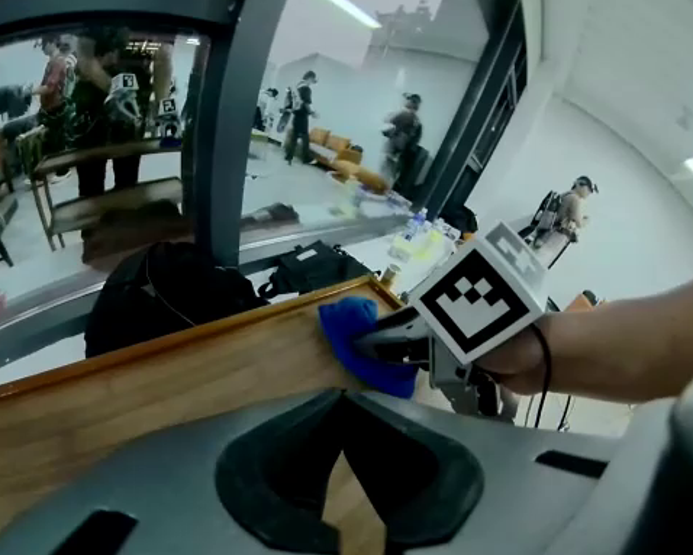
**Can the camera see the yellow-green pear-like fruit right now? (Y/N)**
N

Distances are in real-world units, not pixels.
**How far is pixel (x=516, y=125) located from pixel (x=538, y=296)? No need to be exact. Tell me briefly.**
Between pixel (x=516, y=125) and pixel (x=538, y=296), the distance is 281 cm.

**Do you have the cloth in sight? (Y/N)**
Y

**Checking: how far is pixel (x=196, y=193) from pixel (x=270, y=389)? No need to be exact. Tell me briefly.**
The distance from pixel (x=196, y=193) to pixel (x=270, y=389) is 49 cm.

